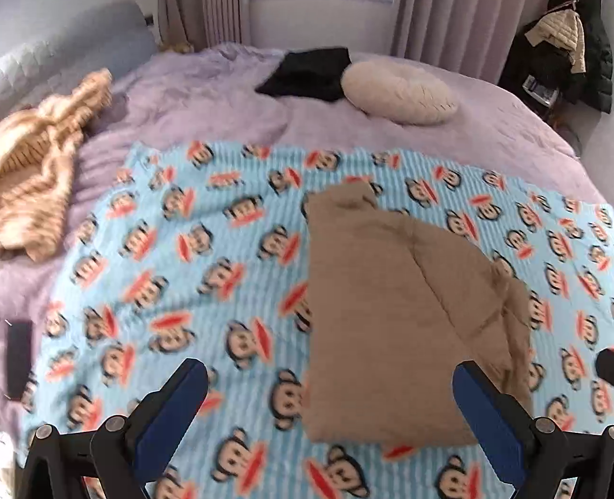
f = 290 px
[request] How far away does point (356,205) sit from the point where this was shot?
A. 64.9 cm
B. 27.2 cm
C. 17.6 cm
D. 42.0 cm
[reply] D. 42.0 cm
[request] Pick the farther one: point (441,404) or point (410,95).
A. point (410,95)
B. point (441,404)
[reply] A. point (410,95)
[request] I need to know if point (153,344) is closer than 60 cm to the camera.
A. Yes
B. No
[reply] A. Yes
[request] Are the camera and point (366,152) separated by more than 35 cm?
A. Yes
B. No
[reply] A. Yes
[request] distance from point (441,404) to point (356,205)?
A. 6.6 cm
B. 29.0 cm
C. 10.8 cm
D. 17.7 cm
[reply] B. 29.0 cm
